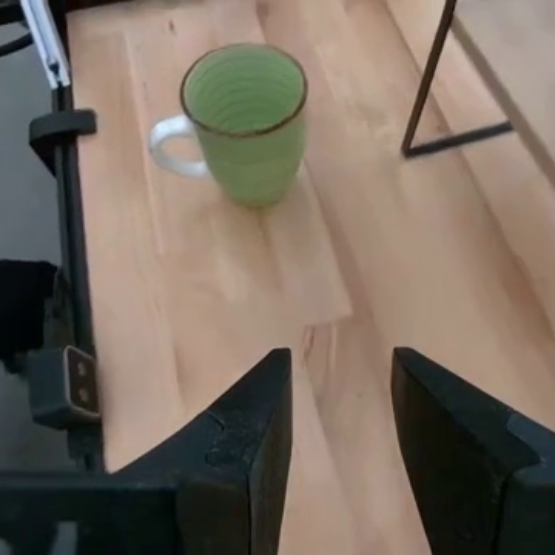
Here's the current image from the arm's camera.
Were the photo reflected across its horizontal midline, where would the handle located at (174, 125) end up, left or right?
left

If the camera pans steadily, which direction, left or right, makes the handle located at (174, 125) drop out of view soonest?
right

